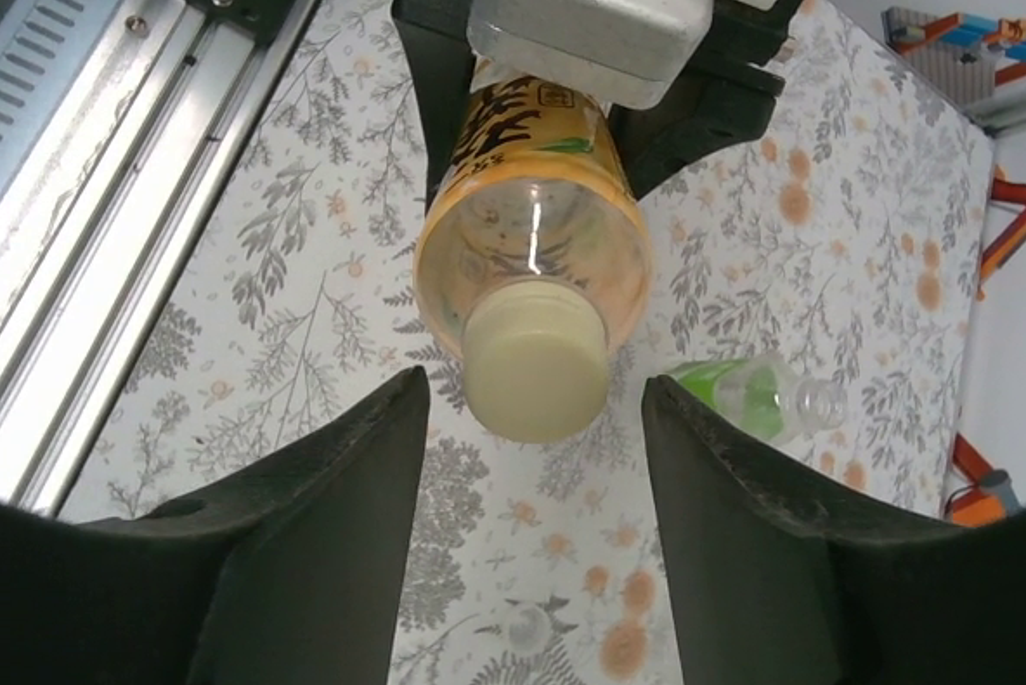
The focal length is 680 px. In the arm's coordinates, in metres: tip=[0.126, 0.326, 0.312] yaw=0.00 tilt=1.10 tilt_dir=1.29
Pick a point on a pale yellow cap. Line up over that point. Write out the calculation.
Pale yellow cap: at (534, 363)
Where the gripper would land: (530, 390)
Error right in the picture ≈ 0.000 m
Error up in the picture ≈ 0.006 m
Picture right, in the arm's axes = (cos(yaw), sin(yaw)) = (cos(0.00), sin(0.00)) = (1.000, 0.000)
Picture up, in the arm's axes = (-sin(yaw), cos(yaw)) = (0.000, 1.000)
Move = error right × picture right + error up × picture up = 0.000 × (1.000, 0.000) + 0.006 × (0.000, 1.000) = (0.000, 0.006) m
Goal = tip + move = (0.126, 0.326) + (0.000, 0.006) = (0.126, 0.332) m
Length of the move = √(0.000² + 0.006²) = 0.006 m
Already lined up (within 0.02 m)? 0.006 < 0.02, so yes
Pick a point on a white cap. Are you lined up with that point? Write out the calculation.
White cap: at (524, 626)
Where the gripper would land: (530, 390)
Error right in the picture ≈ 0.154 m
Error up in the picture ≈ -0.148 m
Picture right, in the arm's axes = (cos(yaw), sin(yaw)) = (cos(0.00), sin(0.00)) = (1.000, 0.000)
Picture up, in the arm's axes = (-sin(yaw), cos(yaw)) = (0.000, 1.000)
Move = error right × picture right + error up × picture up = 0.154 × (1.000, 0.000) + (-0.148) × (0.000, 1.000) = (0.154, -0.148) m
Goal = tip + move = (0.126, 0.326) + (0.154, -0.148) = (0.280, 0.178) m
Length of the move = √(0.154² + (-0.148)²) = 0.214 m
Lined up (within 0.02 m)? 0.214 ≥ 0.02, so no
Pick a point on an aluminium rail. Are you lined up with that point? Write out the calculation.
Aluminium rail: at (141, 150)
Where the gripper would land: (530, 390)
Error right in the picture ≈ -0.098 m
Error up in the picture ≈ 0.143 m
Picture right, in the arm's axes = (cos(yaw), sin(yaw)) = (cos(0.00), sin(0.00)) = (1.000, 0.000)
Picture up, in the arm's axes = (-sin(yaw), cos(yaw)) = (0.000, 1.000)
Move = error right × picture right + error up × picture up = -0.098 × (1.000, 0.000) + 0.143 × (0.000, 1.000) = (-0.098, 0.143) m
Goal = tip + move = (0.126, 0.326) + (-0.098, 0.143) = (0.028, 0.469) m
Length of the move = √((-0.098)² + 0.143²) = 0.173 m
Lined up (within 0.02 m)? 0.173 ≥ 0.02, so no
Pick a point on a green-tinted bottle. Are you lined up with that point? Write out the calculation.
Green-tinted bottle: at (746, 399)
Where the gripper would land: (530, 390)
Error right in the picture ≈ 0.244 m
Error up in the picture ≈ 0.005 m
Picture right, in the arm's axes = (cos(yaw), sin(yaw)) = (cos(0.00), sin(0.00)) = (1.000, 0.000)
Picture up, in the arm's axes = (-sin(yaw), cos(yaw)) = (0.000, 1.000)
Move = error right × picture right + error up × picture up = 0.244 × (1.000, 0.000) + 0.005 × (0.000, 1.000) = (0.244, 0.005) m
Goal = tip + move = (0.126, 0.326) + (0.244, 0.005) = (0.370, 0.331) m
Length of the move = √(0.244² + 0.005²) = 0.244 m
Lined up (within 0.02 m)? 0.244 ≥ 0.02, so no
